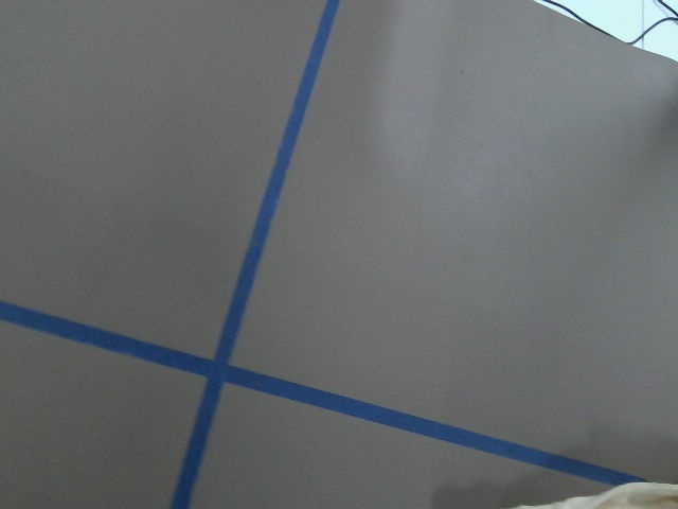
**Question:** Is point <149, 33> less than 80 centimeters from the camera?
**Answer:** Yes

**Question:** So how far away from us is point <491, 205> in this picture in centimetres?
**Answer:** Approximately 38 centimeters

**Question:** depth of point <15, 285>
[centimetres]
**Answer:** Approximately 28 centimeters

